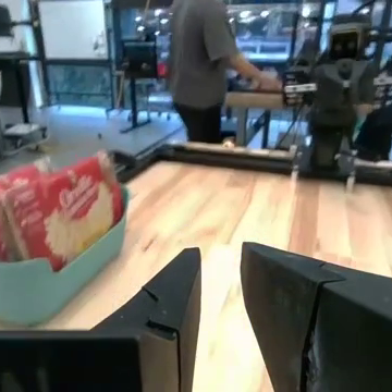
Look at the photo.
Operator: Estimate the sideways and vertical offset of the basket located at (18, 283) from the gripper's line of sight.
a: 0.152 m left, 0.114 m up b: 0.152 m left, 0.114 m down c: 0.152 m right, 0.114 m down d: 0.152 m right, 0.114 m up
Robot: b
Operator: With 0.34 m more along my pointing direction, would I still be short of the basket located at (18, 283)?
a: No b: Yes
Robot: a
